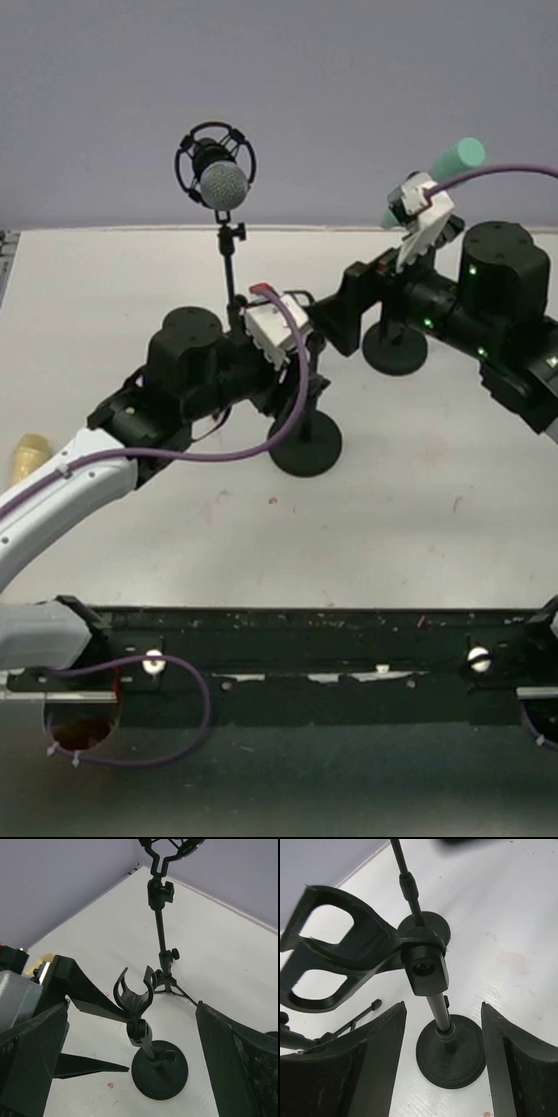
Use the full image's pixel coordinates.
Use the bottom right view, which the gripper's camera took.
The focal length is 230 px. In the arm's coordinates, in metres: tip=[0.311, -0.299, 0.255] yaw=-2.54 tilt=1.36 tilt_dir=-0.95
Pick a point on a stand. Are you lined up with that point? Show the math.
Stand: pixel (450, 1056)
Going straight down, the gripper lands at: (443, 1009)
Gap right in the picture ≈ -0.011 m, ignoring height (the point only appears right of the landing spot because of the viewpoint)
Gap up in the picture ≈ 0.007 m, ignoring height (the point only appears below the landing spot because of the viewpoint)
Picture right, in the arm's axes = (cos(yaw), sin(yaw)) = (cos(-2.54), sin(-2.54)) = (-0.824, -0.566)
Picture up, in the arm's axes = (-sin(yaw), cos(yaw)) = (0.566, -0.824)
Move = gap right × picture right + gap up × picture up = -0.011 × (-0.824, -0.566) + 0.007 × (0.566, -0.824) = (0.013, 0.000) m
Goal = tip + move = (0.311, -0.299) + (0.013, 0.000) = (0.324, -0.299) m
Length of the move = √(0.013² + 0.000²) = 0.013 m
Lined up (within 0.02 m)? 0.013 < 0.02, so yes
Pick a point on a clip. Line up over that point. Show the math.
Clip: pixel (379, 946)
Going straight down, the gripper lands at: (443, 1009)
Gap right in the picture ≈ -0.025 m
Gap up in the picture ≈ 0.011 m
Picture right, in the arm's axes = (cos(yaw), sin(yaw)) = (cos(-2.54), sin(-2.54)) = (-0.824, -0.566)
Picture up, in the arm's axes = (-sin(yaw), cos(yaw)) = (0.566, -0.824)
Move = gap right × picture right + gap up × picture up = -0.025 × (-0.824, -0.566) + 0.011 × (0.566, -0.824) = (0.027, 0.005) m
Goal = tip + move = (0.311, -0.299) + (0.027, 0.005) = (0.338, -0.294) m
Length of the move = √(0.027² + 0.005²) = 0.027 m
Lined up to begin with (within 0.02 m)? 0.027 ≥ 0.02, so no
